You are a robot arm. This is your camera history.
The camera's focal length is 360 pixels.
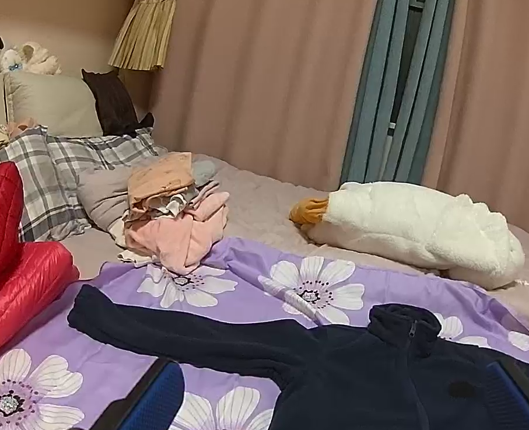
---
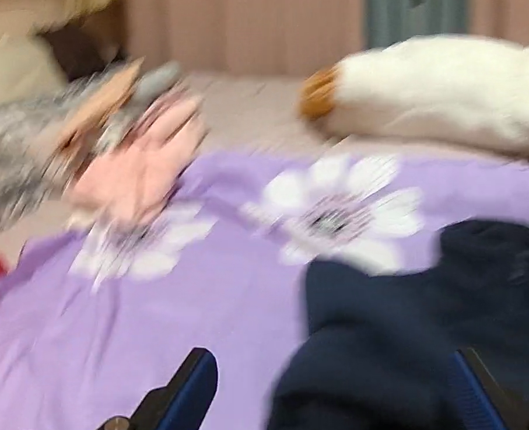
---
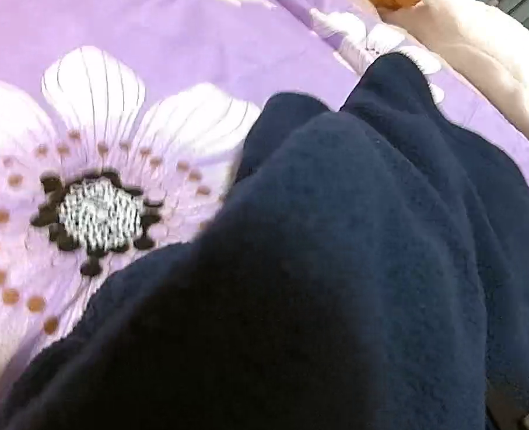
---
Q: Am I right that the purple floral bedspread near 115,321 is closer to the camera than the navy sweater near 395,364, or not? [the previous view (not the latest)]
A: no
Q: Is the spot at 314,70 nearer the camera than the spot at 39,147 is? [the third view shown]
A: no
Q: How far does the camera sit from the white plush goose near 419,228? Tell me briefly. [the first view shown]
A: About 31.6 inches.
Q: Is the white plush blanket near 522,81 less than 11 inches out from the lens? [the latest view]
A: no
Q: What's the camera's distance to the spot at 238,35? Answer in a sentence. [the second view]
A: It's 49.5 inches away.
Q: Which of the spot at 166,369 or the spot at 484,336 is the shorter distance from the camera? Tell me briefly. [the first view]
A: Closer: the spot at 166,369
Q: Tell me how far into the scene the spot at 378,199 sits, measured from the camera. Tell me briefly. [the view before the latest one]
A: 18.2 inches or so.
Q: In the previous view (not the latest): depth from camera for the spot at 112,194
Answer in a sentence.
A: It's roughly 21.4 inches from the lens.
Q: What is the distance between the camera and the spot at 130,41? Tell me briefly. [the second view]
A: 54.4 inches.
